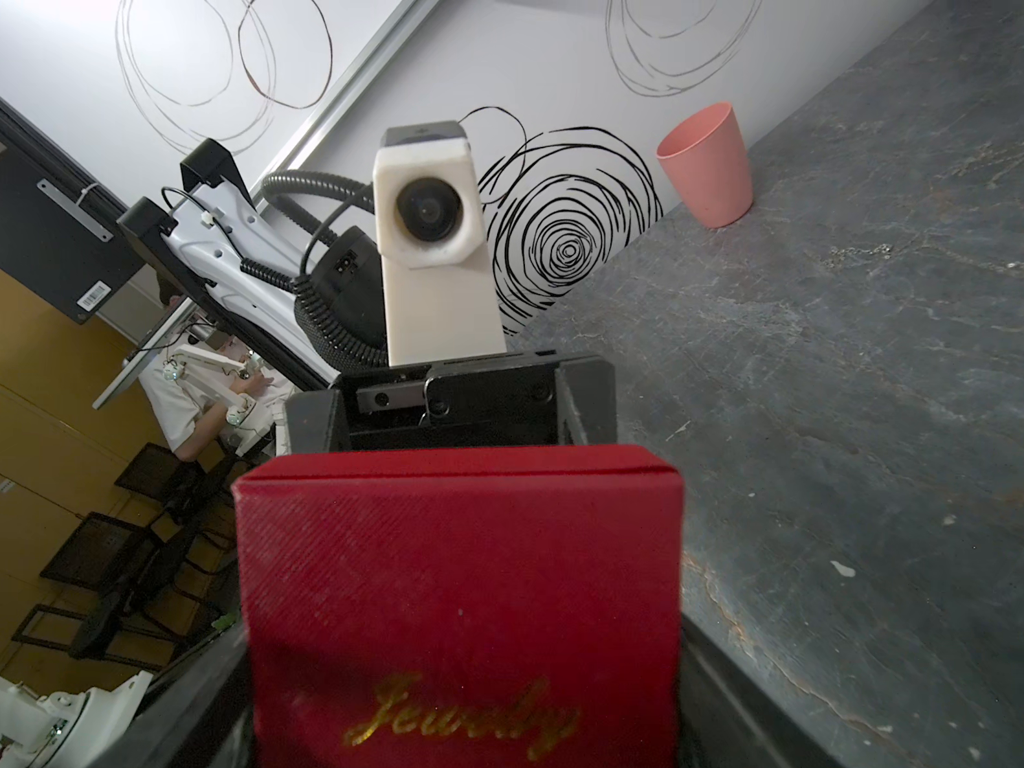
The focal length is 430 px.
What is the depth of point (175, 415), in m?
1.347
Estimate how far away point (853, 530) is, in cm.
25.4
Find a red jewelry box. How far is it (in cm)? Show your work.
Position in the image: (463, 587)
Edges: (243, 613), (679, 610)
Apparent span = sqrt((679 - 243)**2 + (613 - 610)**2) = 436 px
True span ~ 7.8 cm
Distance from the camera = focal length * true span / apparent span = 430 * 7.8 / 436 = 7.7 cm
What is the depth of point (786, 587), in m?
0.258
